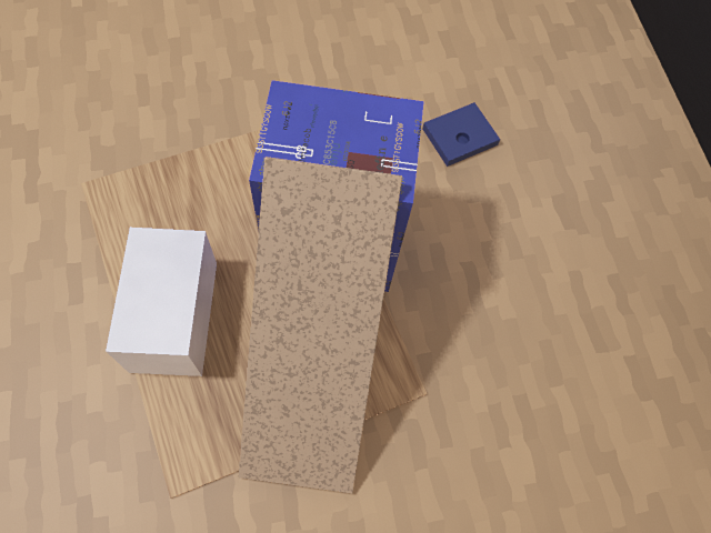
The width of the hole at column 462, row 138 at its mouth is 0.014 m.
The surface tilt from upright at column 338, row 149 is 90°.
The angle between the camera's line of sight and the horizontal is 66°.
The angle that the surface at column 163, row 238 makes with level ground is 0°.
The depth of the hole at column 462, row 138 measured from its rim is 0.006 m.
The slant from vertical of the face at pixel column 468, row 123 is 90°.
